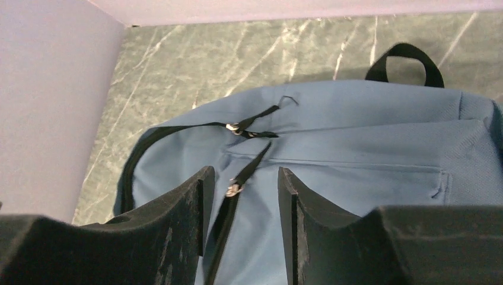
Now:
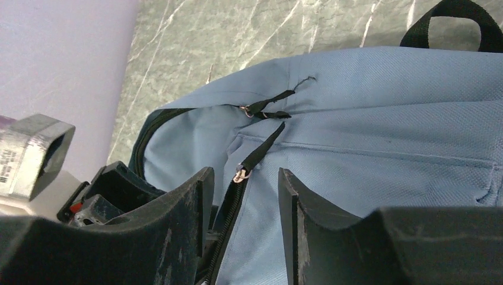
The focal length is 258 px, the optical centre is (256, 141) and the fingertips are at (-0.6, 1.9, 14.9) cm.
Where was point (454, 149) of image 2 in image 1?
[413, 159]
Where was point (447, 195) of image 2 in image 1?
[409, 195]
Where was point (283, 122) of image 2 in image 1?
[269, 140]
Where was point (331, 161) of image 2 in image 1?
[314, 173]
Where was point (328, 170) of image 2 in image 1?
[312, 180]
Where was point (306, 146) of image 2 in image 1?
[291, 161]
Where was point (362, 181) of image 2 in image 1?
[342, 188]
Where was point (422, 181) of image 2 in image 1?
[389, 186]
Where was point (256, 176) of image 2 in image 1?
[248, 191]
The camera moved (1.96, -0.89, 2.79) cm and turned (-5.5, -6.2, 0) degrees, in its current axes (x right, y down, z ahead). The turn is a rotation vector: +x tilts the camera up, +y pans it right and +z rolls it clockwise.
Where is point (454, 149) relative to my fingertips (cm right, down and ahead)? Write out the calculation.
In image 1: (413, 159)
Lens distortion: small
Without the rotation = (413, 159) rotated by (5.5, 6.2, 0) degrees = (454, 135)
Disparity in y = 135 - 149 = -14 px
Pixels from centre = 135 - 141 = -6 px
Depth = (focal length × move down - pixels from centre × move ahead) / disparity = (258 × (-0.89) - (-6) × 2.79) / (-14) = (-229.62 - (-16.74)) / (-14) = -212.88 / (-14) = 15.2 cm
Right of the camera = (x - centre x) × depth / focal length = (454 - 256) × 15.2 / 258 = 11.7 cm
Down from the camera = (y - centre y) × depth / focal length = (149 - 141) × 15.2 / 258 = 0.5 cm
Offset = (right, down, depth) - fingertips = (11.7, 0.5, 15.2) - (-0.6, 1.9, 14.9) = (12.3, -1.4, 0.3) cm
Between the fingers? no
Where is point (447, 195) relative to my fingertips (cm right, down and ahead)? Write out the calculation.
In image 1: (409, 195)
Lens distortion: small
Without the rotation = (409, 195) rotated by (5.5, 6.2, 0) degrees = (447, 173)
Disparity in y = 173 - 195 = -22 px
Pixels from centre = 173 - 141 = 32 px
Depth = (focal length × move down - pixels from centre × move ahead) / disparity = (258 × (-0.89) - 32 × 2.79) / (-22) = (-229.62 - 89.28) / (-22) = -318.9 / (-22) = 14.5 cm
Right of the camera ≈ 10.9 cm
Down from the camera ≈ 3.1 cm
Offset = (right, down, depth) - fingertips = (10.9, 3.1, 14.5) - (-0.6, 1.9, 14.9) = (11.5, 1.2, -0.4) cm
Between the fingers? no
